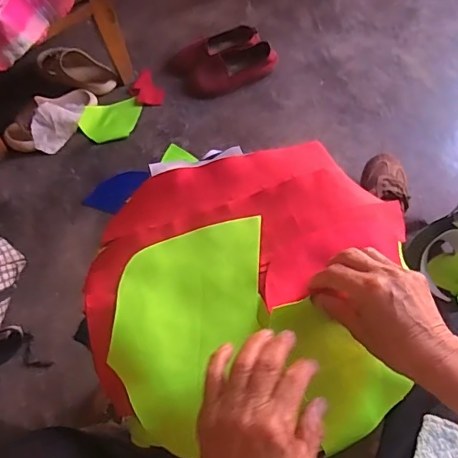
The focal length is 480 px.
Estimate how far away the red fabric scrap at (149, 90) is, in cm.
118.2
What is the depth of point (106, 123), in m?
1.15
